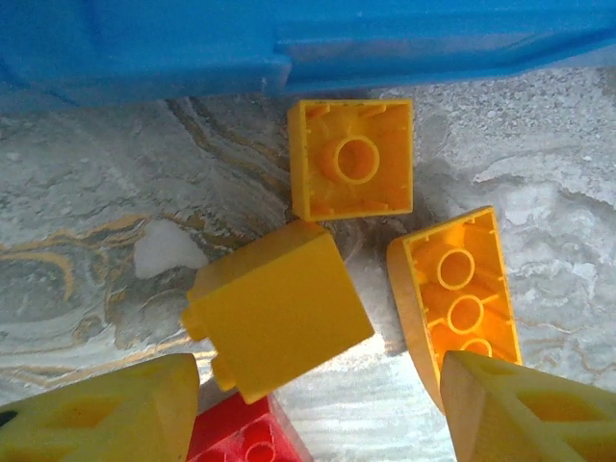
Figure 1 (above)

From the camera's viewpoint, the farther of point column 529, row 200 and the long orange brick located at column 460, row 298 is point column 529, row 200.
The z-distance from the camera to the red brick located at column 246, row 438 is 4in.
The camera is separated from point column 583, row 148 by 6in.
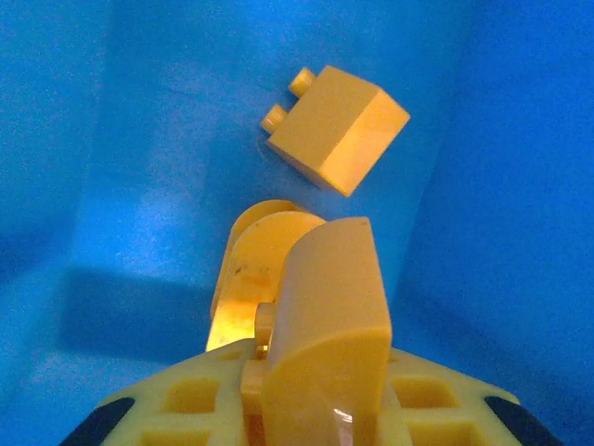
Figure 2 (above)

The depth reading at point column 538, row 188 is 4in.
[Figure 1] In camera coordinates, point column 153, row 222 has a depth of 4in.
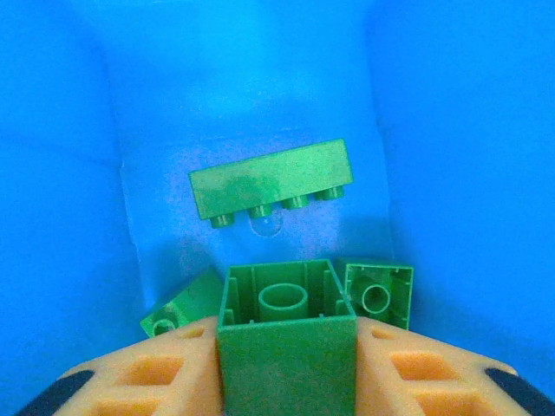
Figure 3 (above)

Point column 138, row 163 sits 6in from the camera.
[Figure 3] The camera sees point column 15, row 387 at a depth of 3in.
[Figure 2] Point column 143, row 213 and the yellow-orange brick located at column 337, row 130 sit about 3in from each other.
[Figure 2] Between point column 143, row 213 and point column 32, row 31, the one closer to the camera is point column 32, row 31.
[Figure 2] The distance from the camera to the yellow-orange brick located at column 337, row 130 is 4in.
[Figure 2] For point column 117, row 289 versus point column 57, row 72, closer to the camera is point column 57, row 72.
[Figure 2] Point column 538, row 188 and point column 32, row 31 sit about 5in from each other.
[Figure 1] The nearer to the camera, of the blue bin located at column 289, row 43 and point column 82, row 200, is the blue bin located at column 289, row 43.
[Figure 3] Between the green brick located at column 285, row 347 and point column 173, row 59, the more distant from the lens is point column 173, row 59.
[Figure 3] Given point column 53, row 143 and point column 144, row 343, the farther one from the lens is point column 53, row 143.
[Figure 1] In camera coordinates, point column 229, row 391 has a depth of 5in.
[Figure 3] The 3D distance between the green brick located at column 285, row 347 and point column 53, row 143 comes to 4in.
